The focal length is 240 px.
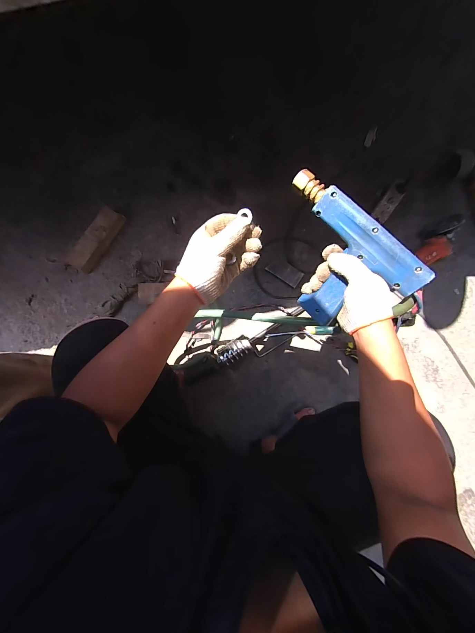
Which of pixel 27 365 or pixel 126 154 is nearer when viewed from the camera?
pixel 27 365

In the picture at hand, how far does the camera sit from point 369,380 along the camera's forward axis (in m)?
0.338

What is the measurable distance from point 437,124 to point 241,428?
3.963 ft

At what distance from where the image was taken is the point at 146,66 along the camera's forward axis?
78.0 cm

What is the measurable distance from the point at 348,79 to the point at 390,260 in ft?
3.116

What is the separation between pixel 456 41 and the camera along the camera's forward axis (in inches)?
32.67

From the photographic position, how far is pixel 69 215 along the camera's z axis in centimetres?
82.0

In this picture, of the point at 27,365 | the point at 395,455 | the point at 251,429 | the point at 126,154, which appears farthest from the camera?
the point at 126,154

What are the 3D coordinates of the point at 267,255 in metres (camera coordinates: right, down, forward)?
(0.098, -0.202, 0.801)

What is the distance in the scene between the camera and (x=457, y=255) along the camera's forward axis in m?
0.809

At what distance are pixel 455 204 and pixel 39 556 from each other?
1.175m

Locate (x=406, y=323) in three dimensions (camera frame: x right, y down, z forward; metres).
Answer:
(0.243, 0.010, 0.346)

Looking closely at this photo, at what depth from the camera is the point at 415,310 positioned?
321 mm

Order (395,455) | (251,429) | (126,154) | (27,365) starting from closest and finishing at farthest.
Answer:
(395,455) → (27,365) → (251,429) → (126,154)

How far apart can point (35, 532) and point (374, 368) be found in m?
0.359

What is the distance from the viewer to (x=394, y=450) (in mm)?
309

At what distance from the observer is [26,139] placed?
80.8 cm

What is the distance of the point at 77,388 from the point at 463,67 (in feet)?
4.993

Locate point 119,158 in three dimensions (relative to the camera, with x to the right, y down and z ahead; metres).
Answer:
(-0.403, -0.541, 0.822)

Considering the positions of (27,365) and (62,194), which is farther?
(62,194)

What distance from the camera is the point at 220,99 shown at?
83.1cm

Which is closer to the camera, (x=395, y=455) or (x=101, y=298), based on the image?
(x=395, y=455)

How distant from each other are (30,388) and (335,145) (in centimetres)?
117.2
